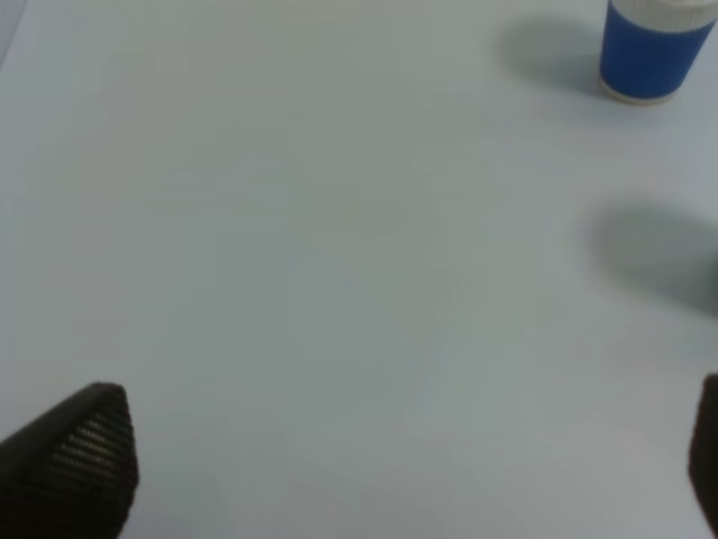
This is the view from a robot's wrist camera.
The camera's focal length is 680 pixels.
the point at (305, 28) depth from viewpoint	514 millimetres
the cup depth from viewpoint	395 millimetres
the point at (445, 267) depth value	384 millimetres
